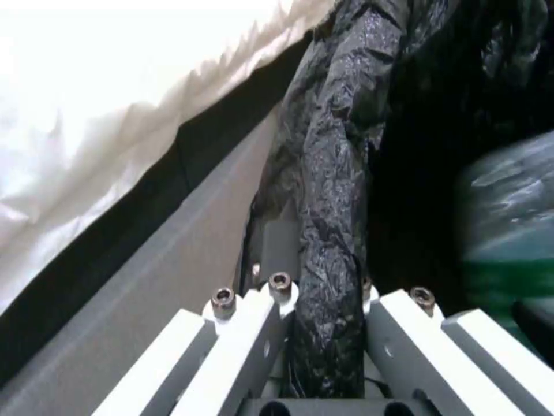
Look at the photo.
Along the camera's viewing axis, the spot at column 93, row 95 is 30 centimeters out.
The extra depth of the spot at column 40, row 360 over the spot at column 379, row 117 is 23 centimeters.
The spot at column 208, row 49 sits 44 centimeters from the camera.
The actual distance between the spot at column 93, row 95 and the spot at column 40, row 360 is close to 26 centimeters.
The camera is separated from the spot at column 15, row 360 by 33 centimeters.
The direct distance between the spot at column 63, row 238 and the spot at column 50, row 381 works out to 14 centimeters.
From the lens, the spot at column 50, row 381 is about 34 centimeters away.
